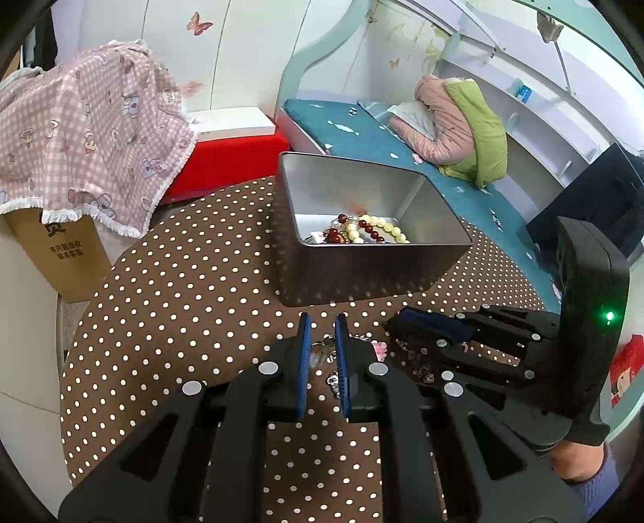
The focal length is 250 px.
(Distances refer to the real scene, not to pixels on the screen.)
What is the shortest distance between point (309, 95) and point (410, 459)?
157.2 cm

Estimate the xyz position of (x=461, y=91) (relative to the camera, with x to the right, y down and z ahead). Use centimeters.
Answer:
(73.1, -88.2, 91.8)

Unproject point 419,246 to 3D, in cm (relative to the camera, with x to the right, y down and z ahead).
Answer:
(6.1, -0.8, 14.8)

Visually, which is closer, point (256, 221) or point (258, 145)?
point (256, 221)

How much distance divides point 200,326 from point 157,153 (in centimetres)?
94.7

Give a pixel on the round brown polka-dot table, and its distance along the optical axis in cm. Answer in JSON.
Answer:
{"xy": [181, 306], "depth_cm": 15.0}

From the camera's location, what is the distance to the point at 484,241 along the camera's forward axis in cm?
31.1

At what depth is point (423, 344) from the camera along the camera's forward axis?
0.476 feet

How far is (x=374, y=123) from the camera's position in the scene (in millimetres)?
1280

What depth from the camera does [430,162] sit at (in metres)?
1.15

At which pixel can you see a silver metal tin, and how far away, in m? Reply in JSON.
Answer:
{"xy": [374, 278], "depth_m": 0.168}

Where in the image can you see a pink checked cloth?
[81,133]

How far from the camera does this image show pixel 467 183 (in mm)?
1175

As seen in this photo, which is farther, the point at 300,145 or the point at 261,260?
the point at 300,145

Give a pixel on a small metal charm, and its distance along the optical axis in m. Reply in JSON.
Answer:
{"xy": [322, 350], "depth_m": 0.160}

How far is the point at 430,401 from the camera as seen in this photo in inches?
2.54

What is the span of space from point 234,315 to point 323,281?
66mm

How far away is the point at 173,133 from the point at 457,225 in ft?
3.43

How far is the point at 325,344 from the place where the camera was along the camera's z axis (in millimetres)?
163

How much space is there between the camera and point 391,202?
244 millimetres

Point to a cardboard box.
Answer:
(60,258)

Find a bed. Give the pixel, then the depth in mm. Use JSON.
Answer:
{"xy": [362, 133], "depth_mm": 1128}

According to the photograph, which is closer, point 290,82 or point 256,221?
point 256,221
